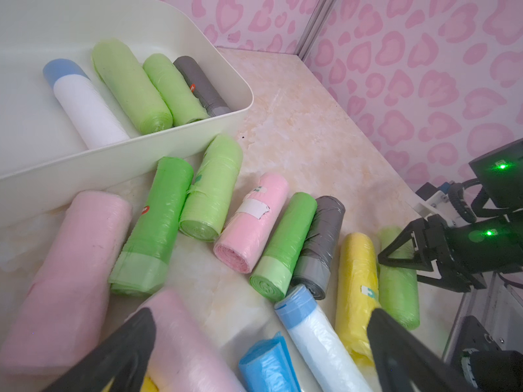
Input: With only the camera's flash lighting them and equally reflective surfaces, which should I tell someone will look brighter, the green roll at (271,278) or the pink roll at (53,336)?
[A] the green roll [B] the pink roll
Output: [B]
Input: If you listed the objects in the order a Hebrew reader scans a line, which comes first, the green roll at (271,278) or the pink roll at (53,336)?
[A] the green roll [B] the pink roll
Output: [A]
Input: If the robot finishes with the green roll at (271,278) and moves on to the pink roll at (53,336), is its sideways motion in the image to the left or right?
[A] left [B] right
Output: [A]
